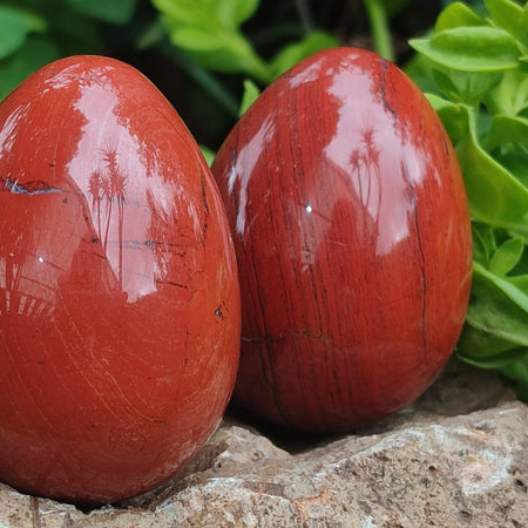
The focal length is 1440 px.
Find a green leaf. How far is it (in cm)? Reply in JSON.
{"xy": [492, 184], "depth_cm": 26.8}
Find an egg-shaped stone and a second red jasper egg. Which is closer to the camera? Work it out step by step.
Egg-shaped stone: pixel (80, 289), depth ~ 21.9 cm
Second red jasper egg: pixel (343, 242), depth ~ 24.8 cm
Comparison: 21.9 < 24.8
Answer: egg-shaped stone
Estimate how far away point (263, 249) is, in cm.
25.1
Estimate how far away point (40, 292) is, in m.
0.219
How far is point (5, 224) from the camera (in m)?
0.221
